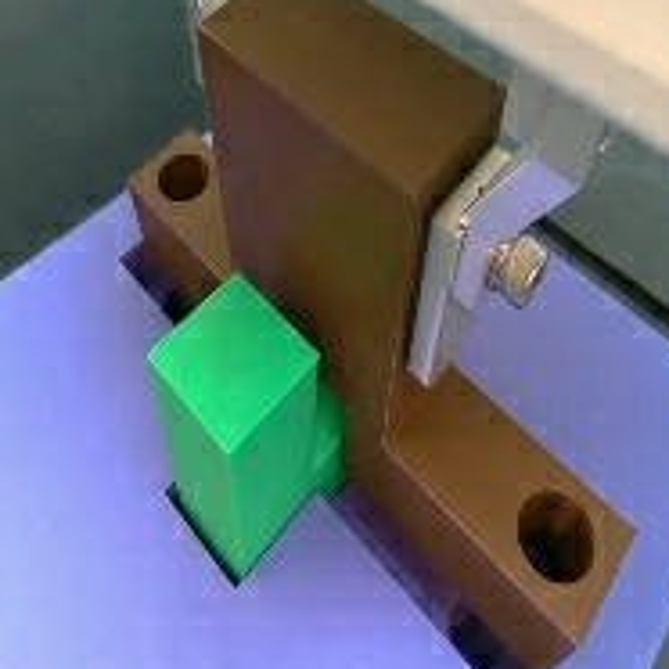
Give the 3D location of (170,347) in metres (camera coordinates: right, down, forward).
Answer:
(-0.040, 0.002, 0.134)

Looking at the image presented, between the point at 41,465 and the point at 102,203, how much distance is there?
169 mm

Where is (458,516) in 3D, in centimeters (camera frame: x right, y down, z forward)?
(3.3, 3.6, 14.8)

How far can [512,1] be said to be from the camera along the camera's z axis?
0.073m

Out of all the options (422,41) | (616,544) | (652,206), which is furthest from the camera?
(652,206)

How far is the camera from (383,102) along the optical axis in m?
0.111

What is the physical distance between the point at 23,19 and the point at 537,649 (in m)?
0.287

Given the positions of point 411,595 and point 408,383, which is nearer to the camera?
point 408,383

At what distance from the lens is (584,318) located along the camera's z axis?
225 mm

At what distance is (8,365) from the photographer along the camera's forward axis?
0.628 ft

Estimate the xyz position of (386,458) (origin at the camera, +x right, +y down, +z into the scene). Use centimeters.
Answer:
(1.5, 2.6, 15.8)

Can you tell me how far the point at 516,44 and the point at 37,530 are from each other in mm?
161

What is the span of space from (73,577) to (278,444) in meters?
0.072

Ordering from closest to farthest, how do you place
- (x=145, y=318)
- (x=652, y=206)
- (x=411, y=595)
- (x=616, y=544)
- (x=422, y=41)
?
(x=422, y=41), (x=616, y=544), (x=411, y=595), (x=145, y=318), (x=652, y=206)

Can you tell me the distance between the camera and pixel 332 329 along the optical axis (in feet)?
0.475

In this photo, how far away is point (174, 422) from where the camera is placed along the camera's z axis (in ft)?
0.457

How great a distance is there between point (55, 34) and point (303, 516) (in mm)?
221

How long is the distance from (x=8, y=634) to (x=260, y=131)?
0.124m

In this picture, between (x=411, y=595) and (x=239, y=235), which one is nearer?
(x=239, y=235)

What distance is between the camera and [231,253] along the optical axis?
0.166 meters

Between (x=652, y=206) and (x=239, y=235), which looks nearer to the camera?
(x=239, y=235)

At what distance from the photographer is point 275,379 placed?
13.3 centimetres

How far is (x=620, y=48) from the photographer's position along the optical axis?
0.067 m
